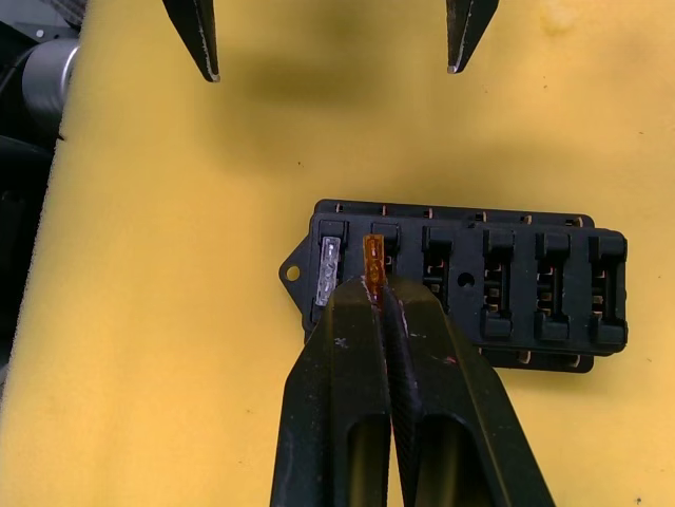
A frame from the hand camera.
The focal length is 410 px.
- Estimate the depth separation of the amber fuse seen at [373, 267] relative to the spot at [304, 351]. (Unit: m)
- 0.028 meters
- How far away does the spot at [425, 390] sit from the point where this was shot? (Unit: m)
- 0.060 meters
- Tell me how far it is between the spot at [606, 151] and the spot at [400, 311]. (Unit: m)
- 0.124 meters
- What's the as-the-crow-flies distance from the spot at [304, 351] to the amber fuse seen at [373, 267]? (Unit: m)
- 0.034 meters
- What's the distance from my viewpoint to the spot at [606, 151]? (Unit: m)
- 0.149 meters
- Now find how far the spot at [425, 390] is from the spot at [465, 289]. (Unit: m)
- 0.058 meters
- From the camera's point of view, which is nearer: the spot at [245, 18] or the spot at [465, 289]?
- the spot at [465, 289]
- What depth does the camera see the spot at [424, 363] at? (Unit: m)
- 0.064 meters
